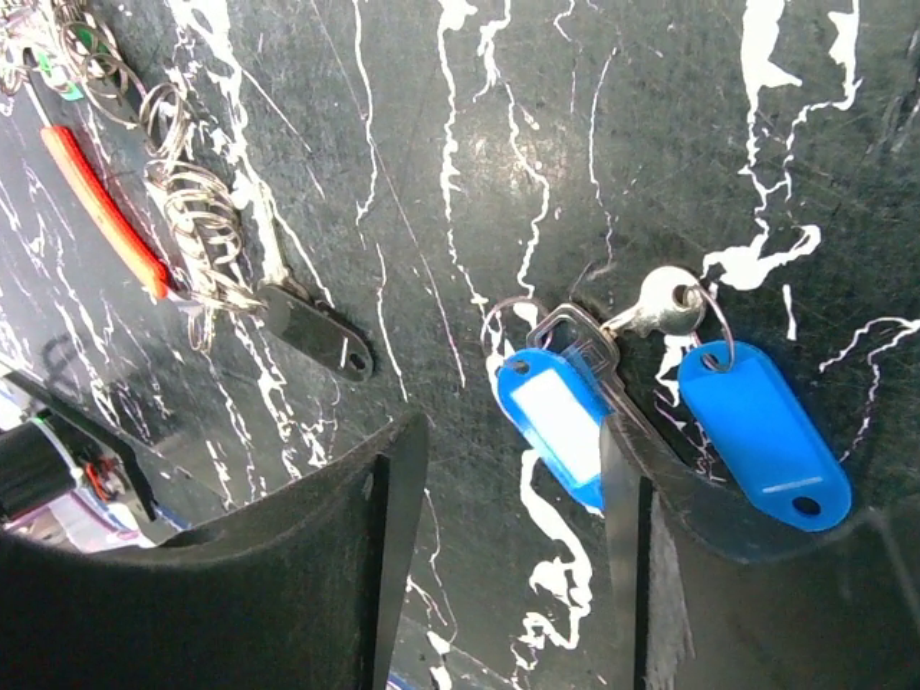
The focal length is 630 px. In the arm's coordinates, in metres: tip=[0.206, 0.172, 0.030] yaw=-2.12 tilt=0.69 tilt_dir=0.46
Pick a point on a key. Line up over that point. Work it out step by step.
Key: at (666, 309)
Going straight down, the gripper lands at: (523, 413)
Error right in the image ~ 0.028 m
Error up in the image ~ 0.030 m
Image right, in the arm's axes = (cos(yaw), sin(yaw)) = (cos(-2.12), sin(-2.12)) = (-0.522, -0.853)
Image up, in the arm's axes = (-sin(yaw), cos(yaw)) = (0.853, -0.522)
Move = error right * image right + error up * image up = 0.028 * (-0.522, -0.853) + 0.030 * (0.853, -0.522) = (0.011, -0.040) m
Target = tip + move = (0.206, 0.172) + (0.011, -0.040) = (0.217, 0.132) m
Distance to move = sqrt(0.011**2 + (-0.040)**2) = 0.041 m
Lined up already (within 0.02 m)? 0.041 >= 0.02, so no
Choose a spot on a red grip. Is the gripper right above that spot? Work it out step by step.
Red grip: at (128, 245)
Going straight down, the gripper lands at: (523, 413)
Error right in the image ~ -0.207 m
Error up in the image ~ -0.001 m
Image right, in the arm's axes = (cos(yaw), sin(yaw)) = (cos(-2.12), sin(-2.12)) = (-0.522, -0.853)
Image up, in the arm's axes = (-sin(yaw), cos(yaw)) = (0.853, -0.522)
Move = error right * image right + error up * image up = -0.207 * (-0.522, -0.853) + (-0.001) * (0.853, -0.522) = (0.107, 0.177) m
Target = tip + move = (0.206, 0.172) + (0.107, 0.177) = (0.313, 0.349) m
Distance to move = sqrt(0.107**2 + 0.177**2) = 0.207 m
Lined up (within 0.02 m)? 0.207 >= 0.02, so no
